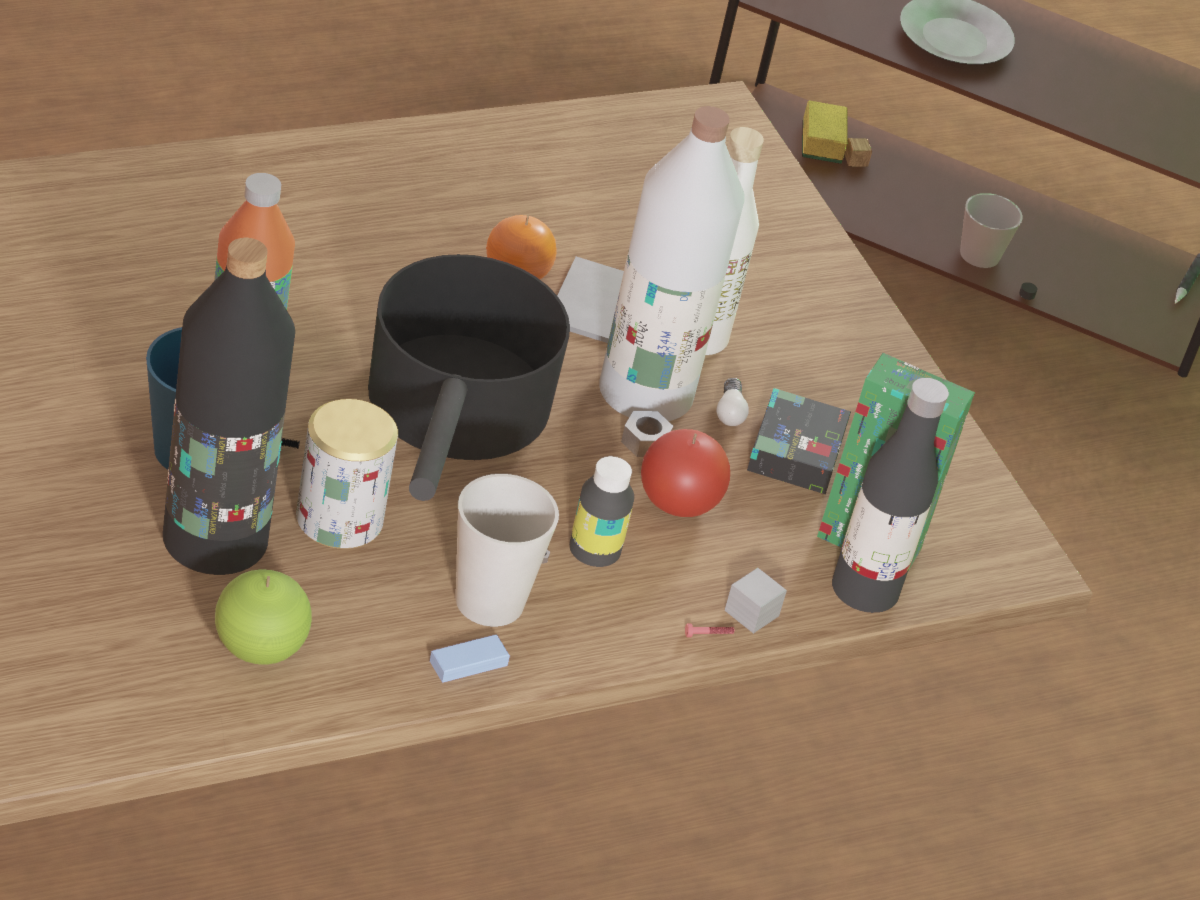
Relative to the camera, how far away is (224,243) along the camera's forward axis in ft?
8.22

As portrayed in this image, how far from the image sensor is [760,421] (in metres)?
2.68

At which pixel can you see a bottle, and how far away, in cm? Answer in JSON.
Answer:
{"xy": [603, 514], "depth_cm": 246.2}

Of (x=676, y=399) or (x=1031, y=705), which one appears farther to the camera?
(x=1031, y=705)

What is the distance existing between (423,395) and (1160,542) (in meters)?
1.77

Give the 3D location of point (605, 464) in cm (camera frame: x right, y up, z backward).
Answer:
(0.5, -1.2, -245.9)

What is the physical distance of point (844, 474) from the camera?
8.272 ft

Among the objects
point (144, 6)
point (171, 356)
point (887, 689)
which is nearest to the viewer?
point (171, 356)

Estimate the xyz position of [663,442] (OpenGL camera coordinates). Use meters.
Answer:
(0.055, 0.006, -2.536)

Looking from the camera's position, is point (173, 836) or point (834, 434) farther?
point (173, 836)

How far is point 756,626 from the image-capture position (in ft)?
8.11

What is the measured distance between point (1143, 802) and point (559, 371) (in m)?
1.40

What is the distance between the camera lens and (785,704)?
3.69m

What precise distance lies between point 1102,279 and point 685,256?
2.04 meters

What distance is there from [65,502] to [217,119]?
2.00 m

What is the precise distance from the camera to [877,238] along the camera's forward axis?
4418mm

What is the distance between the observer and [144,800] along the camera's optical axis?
3.41 meters

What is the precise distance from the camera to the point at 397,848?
3421 mm
